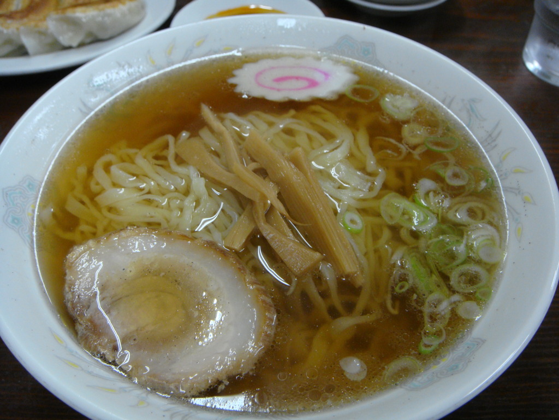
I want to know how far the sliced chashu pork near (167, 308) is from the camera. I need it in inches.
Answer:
8.4 in
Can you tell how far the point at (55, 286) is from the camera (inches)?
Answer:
8.7 in
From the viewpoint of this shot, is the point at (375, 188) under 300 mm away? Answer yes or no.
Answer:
Yes
